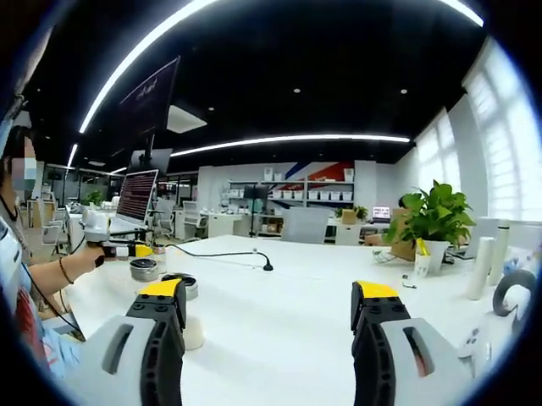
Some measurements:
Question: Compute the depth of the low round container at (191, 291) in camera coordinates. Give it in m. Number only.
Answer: 0.198

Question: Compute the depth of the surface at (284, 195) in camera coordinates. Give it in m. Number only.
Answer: 5.455

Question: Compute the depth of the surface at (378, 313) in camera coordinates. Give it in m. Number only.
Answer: 0.064

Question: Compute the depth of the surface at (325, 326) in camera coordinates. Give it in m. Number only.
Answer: 0.273

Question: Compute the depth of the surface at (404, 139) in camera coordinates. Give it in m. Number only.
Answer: 2.779

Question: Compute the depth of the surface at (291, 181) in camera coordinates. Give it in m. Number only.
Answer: 5.389

